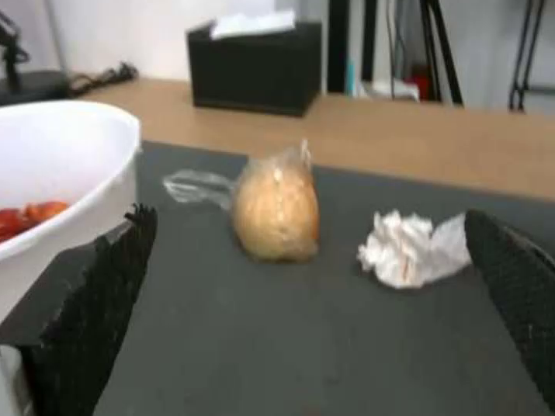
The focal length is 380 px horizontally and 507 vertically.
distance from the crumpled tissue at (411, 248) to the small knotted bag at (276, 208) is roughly 11.4 cm
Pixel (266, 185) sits 33.0 cm from the camera.
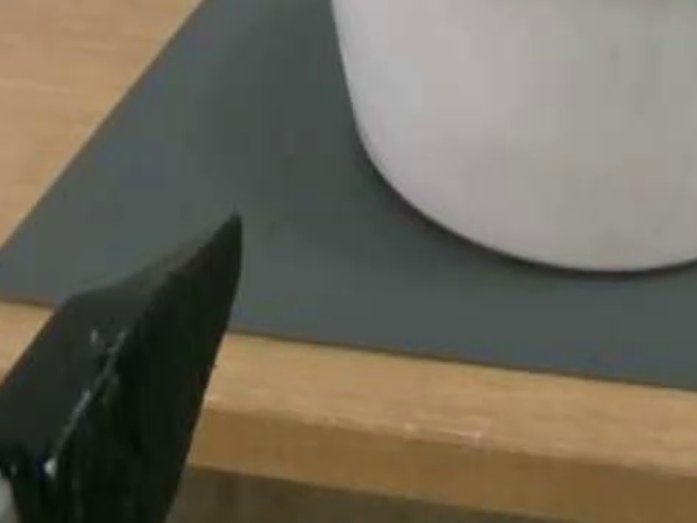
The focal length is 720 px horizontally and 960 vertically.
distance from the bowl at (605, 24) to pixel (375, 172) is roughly 12.1 cm
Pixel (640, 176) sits 20.3 cm from the camera.
